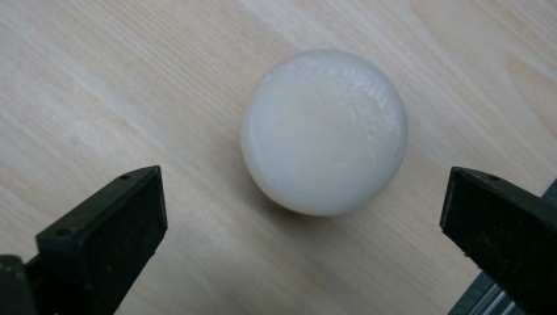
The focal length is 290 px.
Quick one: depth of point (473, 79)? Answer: 5.7 inches.
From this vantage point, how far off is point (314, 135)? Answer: 4.0 inches.
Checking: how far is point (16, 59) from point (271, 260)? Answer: 6.2 inches.
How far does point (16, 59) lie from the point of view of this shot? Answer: 5.4 inches.
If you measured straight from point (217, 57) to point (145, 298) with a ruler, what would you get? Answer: 4.9 inches.
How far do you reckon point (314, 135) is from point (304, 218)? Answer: 2.2 inches.
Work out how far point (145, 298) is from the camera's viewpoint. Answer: 5.5 inches.
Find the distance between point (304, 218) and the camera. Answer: 5.6 inches.
